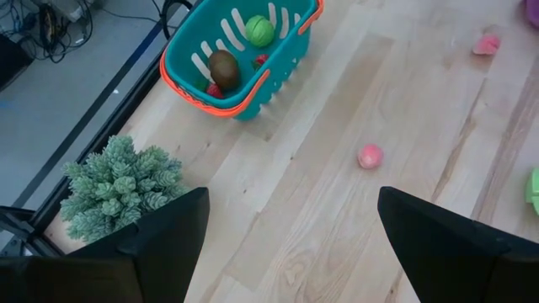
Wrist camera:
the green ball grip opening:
5 centimeters
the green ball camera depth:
45 centimeters
